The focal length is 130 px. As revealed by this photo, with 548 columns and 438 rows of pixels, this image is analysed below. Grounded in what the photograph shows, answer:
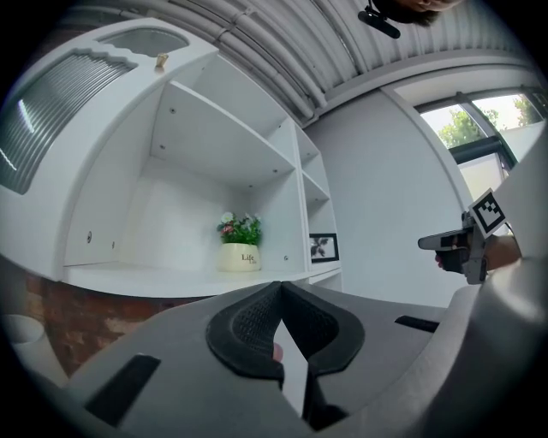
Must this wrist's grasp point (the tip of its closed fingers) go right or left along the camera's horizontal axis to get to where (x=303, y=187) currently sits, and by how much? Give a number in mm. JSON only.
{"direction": "right", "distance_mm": 75}

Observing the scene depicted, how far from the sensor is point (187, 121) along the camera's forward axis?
0.211 m

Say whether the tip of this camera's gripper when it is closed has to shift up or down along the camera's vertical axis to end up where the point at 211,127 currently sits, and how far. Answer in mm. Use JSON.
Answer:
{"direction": "up", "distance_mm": 257}

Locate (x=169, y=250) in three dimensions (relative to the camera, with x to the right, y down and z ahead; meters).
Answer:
(-0.281, 0.086, 0.280)

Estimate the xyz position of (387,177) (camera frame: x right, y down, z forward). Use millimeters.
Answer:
(728, -264, 681)

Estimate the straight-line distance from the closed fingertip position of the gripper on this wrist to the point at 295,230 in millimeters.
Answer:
236

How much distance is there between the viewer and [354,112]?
0.908 meters

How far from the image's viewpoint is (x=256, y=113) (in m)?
0.470

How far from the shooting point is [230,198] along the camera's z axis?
462mm

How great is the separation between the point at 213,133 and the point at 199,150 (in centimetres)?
7.3

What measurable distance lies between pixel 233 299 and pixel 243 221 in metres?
0.335

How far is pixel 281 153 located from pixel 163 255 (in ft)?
1.378

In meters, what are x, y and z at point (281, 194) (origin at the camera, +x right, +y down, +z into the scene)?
(0.015, -0.073, 0.408)

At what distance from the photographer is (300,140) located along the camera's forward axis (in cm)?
61.0

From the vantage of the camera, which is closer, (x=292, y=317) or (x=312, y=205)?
(x=292, y=317)

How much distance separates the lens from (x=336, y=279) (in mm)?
485

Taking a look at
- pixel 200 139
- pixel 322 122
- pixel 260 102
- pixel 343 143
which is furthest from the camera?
pixel 322 122

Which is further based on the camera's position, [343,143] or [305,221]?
[343,143]

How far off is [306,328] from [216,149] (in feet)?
1.277

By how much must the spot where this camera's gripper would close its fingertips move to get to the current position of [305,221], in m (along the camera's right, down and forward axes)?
(0.069, -0.041, 0.236)

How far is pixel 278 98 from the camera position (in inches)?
33.30

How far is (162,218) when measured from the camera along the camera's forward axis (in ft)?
0.922

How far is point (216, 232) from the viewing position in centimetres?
39.3

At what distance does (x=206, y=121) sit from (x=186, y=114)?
48 millimetres

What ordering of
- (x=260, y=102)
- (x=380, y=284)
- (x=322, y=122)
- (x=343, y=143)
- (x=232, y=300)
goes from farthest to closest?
(x=322, y=122) → (x=343, y=143) → (x=380, y=284) → (x=260, y=102) → (x=232, y=300)

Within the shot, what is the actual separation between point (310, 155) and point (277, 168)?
16.75 inches

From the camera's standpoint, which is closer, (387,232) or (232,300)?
(232,300)
